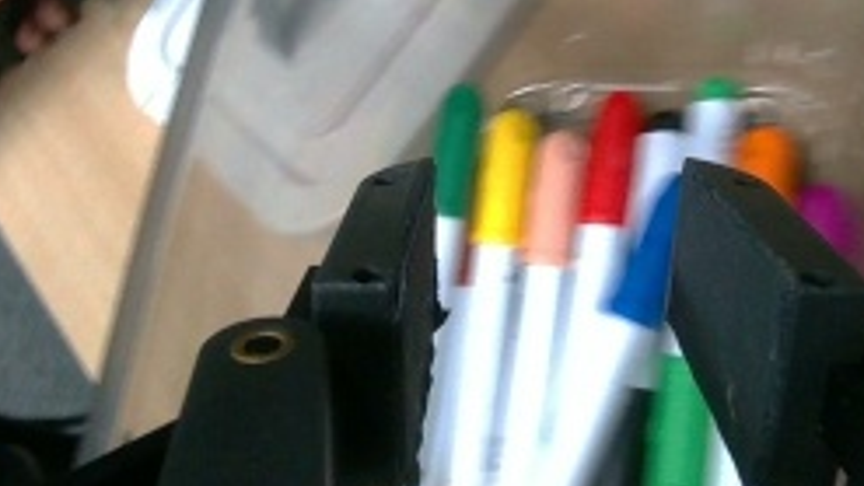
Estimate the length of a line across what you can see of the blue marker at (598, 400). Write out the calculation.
True span ≈ 1.7 cm
Edges: (567, 386), (621, 411)
Span in pixels = √((621 - 567)² + (411 - 386)²) = 60 px
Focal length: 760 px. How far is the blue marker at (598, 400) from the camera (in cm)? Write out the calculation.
Depth = focal length × true span / span in pixels = 760 × 1.7 / 60 = 21.5 cm
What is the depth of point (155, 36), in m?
0.368
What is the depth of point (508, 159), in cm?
25.5
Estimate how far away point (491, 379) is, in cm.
24.2
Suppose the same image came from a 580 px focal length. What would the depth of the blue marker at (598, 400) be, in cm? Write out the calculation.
Depth = focal length × true span / span in pixels = 580 × 1.7 / 60 = 16.4 cm
